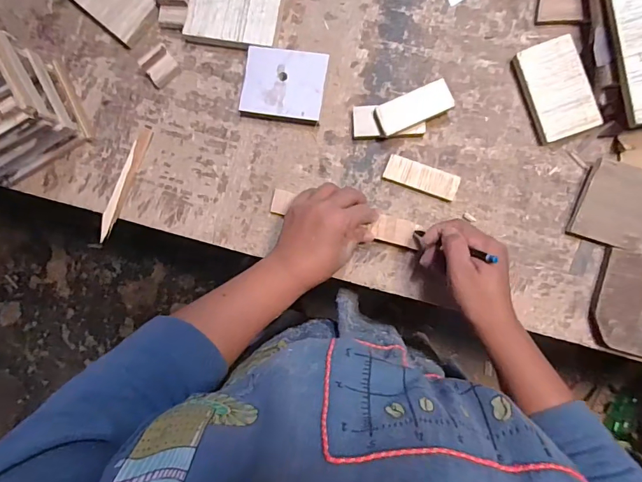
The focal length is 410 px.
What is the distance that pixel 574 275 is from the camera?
0.47 meters

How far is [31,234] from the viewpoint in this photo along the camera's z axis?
1.31 m

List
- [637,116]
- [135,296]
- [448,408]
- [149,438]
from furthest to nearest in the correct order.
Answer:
[135,296]
[637,116]
[448,408]
[149,438]

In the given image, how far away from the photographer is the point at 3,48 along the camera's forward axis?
432 mm

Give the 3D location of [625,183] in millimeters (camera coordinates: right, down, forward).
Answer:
(337, -63, 458)

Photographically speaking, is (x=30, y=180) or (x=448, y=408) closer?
(x=448, y=408)

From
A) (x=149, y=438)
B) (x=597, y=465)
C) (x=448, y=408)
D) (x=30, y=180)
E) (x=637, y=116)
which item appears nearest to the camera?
(x=149, y=438)

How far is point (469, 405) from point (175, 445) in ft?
0.66

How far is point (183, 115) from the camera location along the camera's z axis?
1.710 feet

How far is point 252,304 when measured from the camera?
39.0 cm

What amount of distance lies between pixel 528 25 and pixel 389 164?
0.748 feet

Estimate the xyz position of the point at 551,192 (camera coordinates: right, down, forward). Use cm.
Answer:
(26.6, -5.6, 47.6)

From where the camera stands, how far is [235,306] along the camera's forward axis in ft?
1.26

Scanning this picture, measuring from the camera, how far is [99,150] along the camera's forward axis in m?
0.53

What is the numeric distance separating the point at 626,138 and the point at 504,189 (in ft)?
0.47

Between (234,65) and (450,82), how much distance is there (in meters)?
0.27

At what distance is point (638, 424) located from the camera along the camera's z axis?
1.03 m

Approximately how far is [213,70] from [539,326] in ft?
1.65

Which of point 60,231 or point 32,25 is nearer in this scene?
point 32,25

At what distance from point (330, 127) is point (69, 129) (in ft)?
1.04

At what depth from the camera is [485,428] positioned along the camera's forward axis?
0.28 meters

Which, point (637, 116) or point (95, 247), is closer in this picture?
point (637, 116)

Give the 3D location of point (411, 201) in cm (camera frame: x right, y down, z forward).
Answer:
(10.8, -4.8, 49.2)
